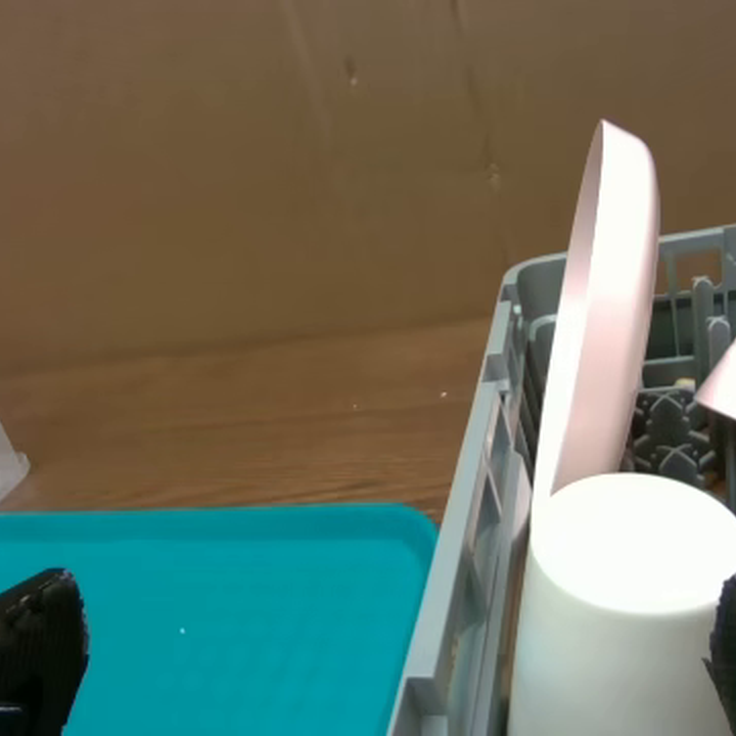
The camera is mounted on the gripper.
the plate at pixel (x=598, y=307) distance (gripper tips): 14.2cm
